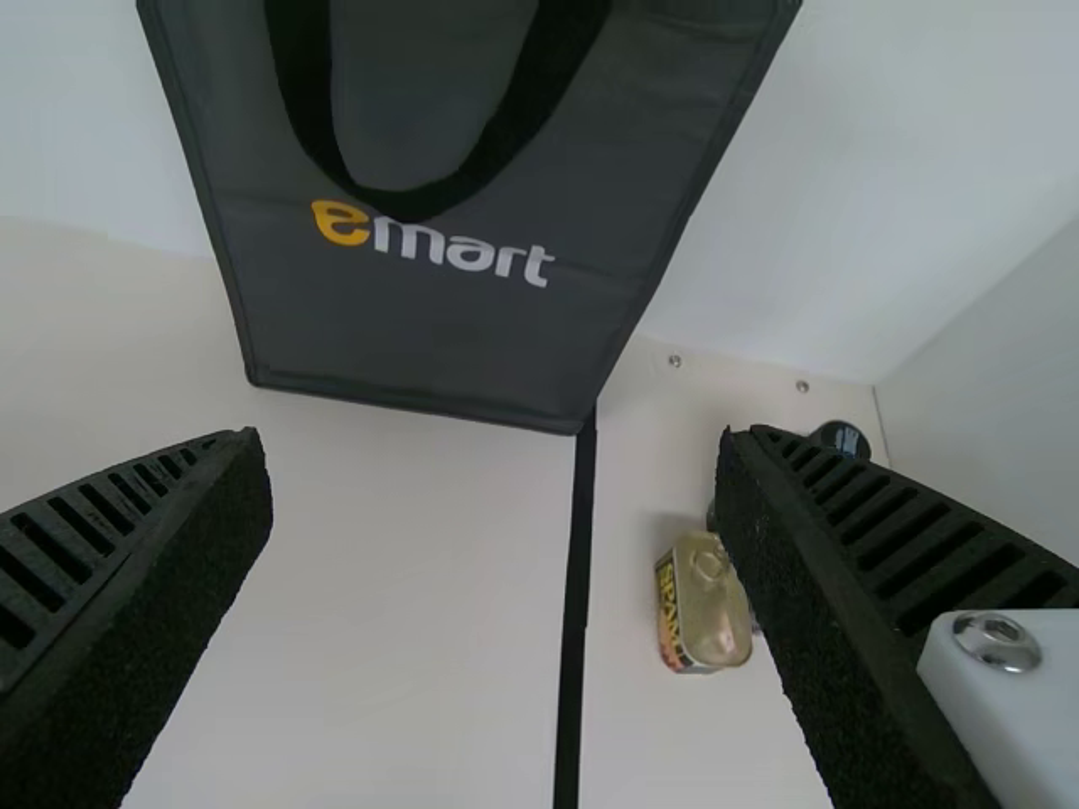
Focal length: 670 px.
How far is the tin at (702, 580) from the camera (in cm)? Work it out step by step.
Actual size ≈ 10.4 cm
Edge pixels: (699, 531), (709, 672)
Size in pixels = √((709 − 699)² + (672 − 531)²) = 141 px
Depth = focal length × actual size / size in pixels = 670 × 10.4 / 141 = 49.4 cm
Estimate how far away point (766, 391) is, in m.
0.671
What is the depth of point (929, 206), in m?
0.512
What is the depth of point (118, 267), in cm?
59.6
